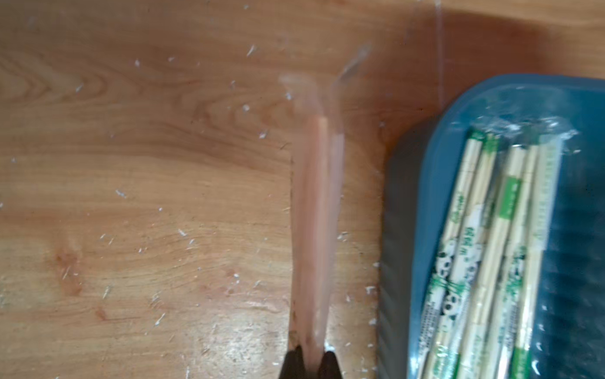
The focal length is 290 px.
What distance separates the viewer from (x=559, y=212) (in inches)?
8.57

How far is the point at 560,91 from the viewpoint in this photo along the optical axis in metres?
0.146

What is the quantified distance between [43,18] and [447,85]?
240 millimetres

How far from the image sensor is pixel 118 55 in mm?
164

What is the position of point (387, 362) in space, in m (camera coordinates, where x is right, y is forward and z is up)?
(0.053, 0.178, -0.101)

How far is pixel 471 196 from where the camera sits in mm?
202

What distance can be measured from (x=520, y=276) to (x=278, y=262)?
177 millimetres

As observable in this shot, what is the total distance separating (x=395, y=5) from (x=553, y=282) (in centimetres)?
22.5

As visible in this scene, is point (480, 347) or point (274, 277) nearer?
point (274, 277)

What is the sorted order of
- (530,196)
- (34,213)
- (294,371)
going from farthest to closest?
1. (530,196)
2. (34,213)
3. (294,371)

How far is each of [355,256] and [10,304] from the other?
204 mm

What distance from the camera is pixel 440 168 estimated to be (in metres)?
0.201

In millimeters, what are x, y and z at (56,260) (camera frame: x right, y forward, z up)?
(-140, 166, -38)

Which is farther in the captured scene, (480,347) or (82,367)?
(480,347)

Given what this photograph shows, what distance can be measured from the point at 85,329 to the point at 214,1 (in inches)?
7.64

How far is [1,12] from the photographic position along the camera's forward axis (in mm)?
154

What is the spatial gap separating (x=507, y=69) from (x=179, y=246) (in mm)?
248

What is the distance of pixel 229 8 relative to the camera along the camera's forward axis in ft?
0.566

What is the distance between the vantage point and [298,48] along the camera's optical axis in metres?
0.181

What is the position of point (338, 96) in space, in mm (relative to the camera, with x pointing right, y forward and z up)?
(23, 188, 55)

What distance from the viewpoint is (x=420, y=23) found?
194mm

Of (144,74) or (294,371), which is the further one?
(144,74)

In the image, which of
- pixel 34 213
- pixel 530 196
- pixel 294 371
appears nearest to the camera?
pixel 294 371
